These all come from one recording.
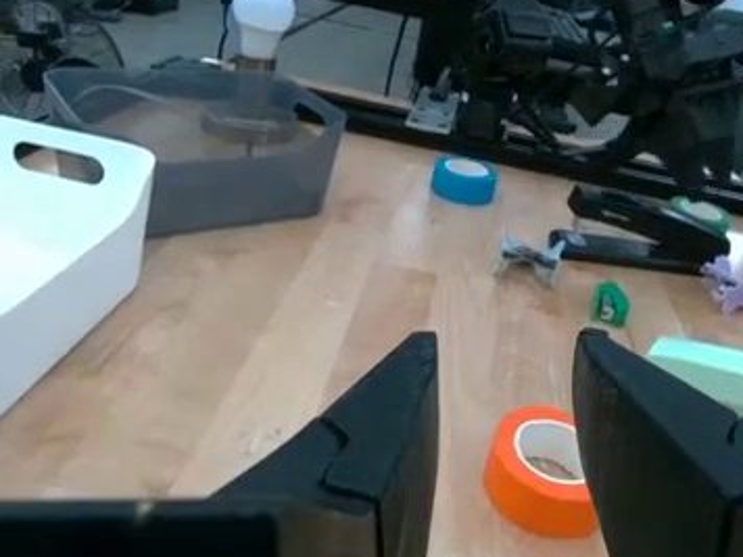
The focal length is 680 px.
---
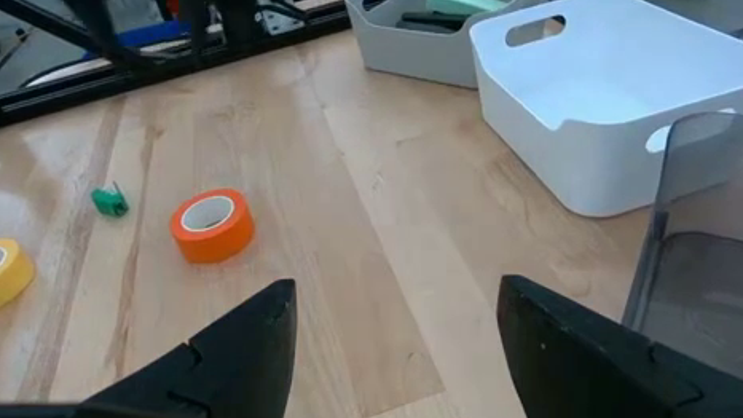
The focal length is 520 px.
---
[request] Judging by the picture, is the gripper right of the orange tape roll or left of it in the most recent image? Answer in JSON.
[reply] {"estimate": "right"}
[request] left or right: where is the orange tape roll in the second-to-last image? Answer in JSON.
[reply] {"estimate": "right"}
